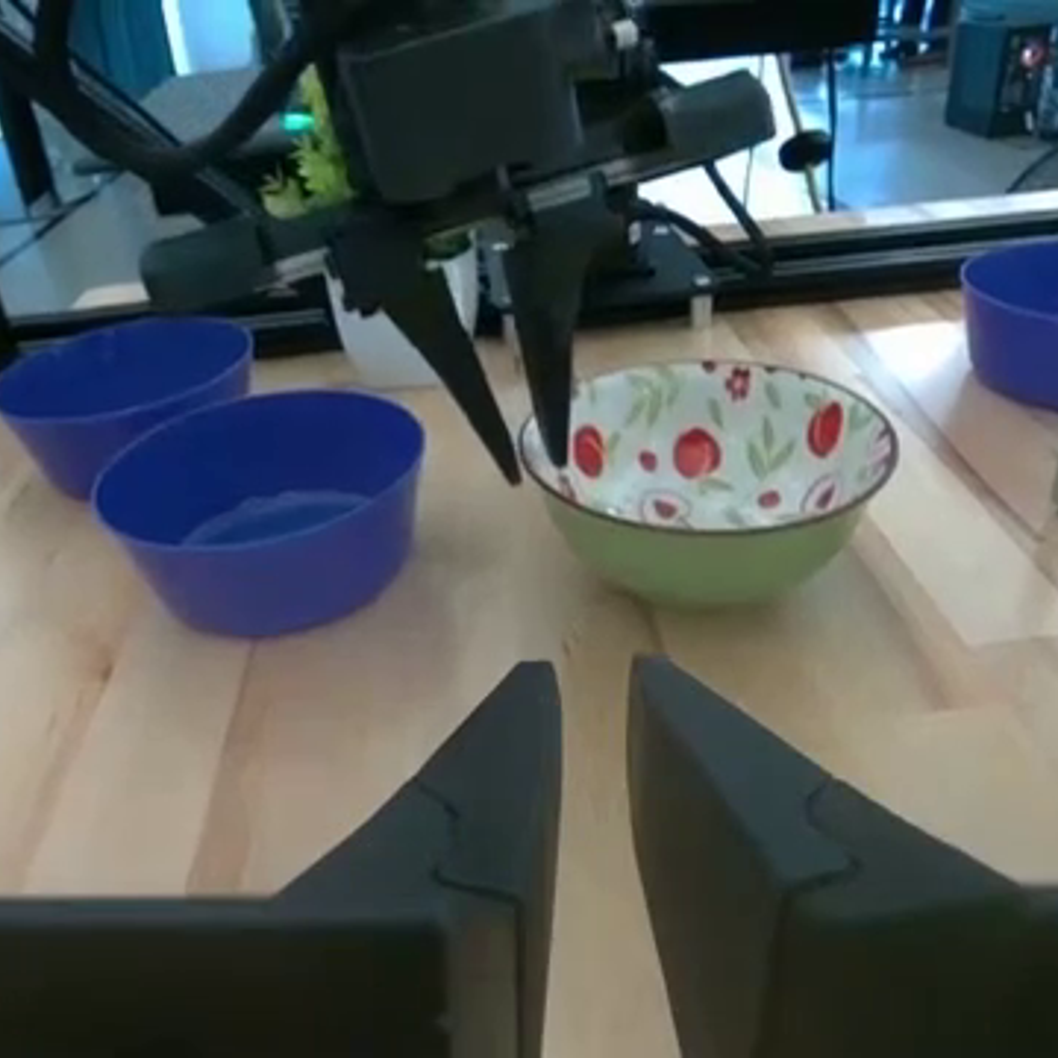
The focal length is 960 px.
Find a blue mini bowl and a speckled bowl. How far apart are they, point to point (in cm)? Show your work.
Blue mini bowl: at (257, 501), depth ≈ 40.1 cm
Speckled bowl: at (727, 471), depth ≈ 36.2 cm
Difference across the image ≈ 18.8 cm
Depth difference = 40.1 − 36.2 = 3.9 cm
Straight-line distance = √(difference across the image² + depth difference²) = √(18.8² + 3.9²) = 19.2 cm
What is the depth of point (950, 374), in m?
0.462
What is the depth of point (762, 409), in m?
0.356
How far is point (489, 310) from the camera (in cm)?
54.3
